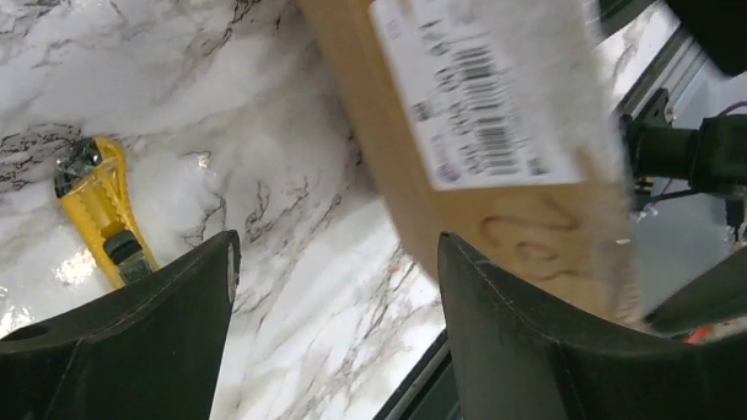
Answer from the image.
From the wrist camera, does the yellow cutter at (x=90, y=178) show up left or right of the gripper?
left
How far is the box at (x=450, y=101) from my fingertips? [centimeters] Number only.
6.1
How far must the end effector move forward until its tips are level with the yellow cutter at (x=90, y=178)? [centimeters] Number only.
5.9
